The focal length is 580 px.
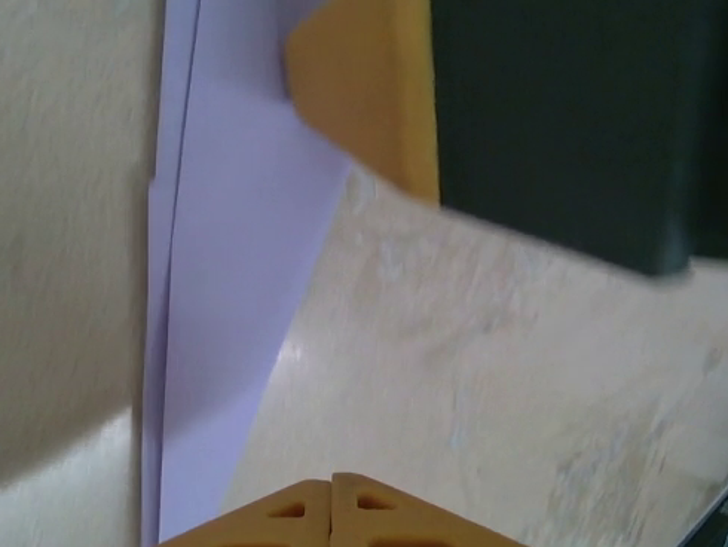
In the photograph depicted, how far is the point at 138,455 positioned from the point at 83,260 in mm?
40

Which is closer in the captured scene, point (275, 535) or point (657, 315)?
point (275, 535)

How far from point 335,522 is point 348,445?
0.236 feet

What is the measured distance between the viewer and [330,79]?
0.308 ft

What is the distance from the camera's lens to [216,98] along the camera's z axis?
102 mm

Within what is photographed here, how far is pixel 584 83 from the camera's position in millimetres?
72

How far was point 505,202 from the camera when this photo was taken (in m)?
0.082

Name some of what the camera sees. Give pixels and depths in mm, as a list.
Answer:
- paper plane (225, 295): 112 mm

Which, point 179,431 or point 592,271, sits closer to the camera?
point 179,431

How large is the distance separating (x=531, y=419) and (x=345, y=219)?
0.380 feet

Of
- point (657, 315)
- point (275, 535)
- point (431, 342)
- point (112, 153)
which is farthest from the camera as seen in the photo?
point (657, 315)

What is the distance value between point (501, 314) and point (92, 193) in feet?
0.404

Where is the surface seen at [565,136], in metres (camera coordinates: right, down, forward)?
(0.025, -0.017, 0.076)

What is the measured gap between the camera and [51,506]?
0.319 feet

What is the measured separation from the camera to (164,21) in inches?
3.67

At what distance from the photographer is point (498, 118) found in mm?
77

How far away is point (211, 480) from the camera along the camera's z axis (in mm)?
119

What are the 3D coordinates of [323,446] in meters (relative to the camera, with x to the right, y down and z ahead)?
(-0.010, 0.042, 0.139)
